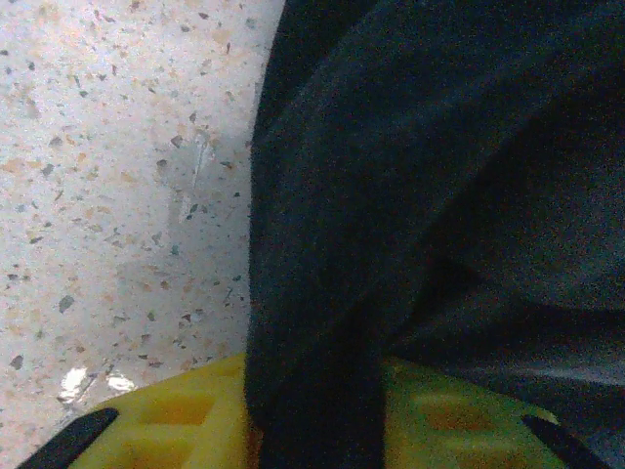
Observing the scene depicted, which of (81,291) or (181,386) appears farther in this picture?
(81,291)

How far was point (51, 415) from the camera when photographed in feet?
0.32

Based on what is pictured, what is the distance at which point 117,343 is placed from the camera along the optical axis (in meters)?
0.10

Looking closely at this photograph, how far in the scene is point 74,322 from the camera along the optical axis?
0.10 meters

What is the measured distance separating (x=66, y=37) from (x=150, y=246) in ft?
0.17

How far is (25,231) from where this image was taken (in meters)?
0.09

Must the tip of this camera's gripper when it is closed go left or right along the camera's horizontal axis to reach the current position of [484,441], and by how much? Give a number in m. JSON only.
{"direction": "right", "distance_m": 0.025}

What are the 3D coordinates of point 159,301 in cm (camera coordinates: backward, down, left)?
(-10.0, 1.8, 4.0)

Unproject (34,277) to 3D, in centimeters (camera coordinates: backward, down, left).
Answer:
(-9.2, 1.0, 6.8)

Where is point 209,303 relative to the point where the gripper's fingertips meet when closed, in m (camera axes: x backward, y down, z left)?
(-0.010, -0.016, 0.029)

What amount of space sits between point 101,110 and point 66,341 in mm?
58

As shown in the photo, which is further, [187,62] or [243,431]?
[187,62]

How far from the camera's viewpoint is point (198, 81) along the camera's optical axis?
93 millimetres

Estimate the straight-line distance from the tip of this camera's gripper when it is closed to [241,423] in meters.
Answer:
0.03

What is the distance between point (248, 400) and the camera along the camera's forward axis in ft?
0.23

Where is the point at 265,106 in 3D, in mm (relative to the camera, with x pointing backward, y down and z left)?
(-94, -31, 12)

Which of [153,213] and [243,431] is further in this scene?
[153,213]

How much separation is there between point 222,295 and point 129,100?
54 millimetres

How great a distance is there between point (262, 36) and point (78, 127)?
0.162 feet

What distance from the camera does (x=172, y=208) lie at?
0.317ft

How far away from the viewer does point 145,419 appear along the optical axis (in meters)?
0.06

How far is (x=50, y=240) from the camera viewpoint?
91mm

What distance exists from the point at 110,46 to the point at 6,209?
4.5cm
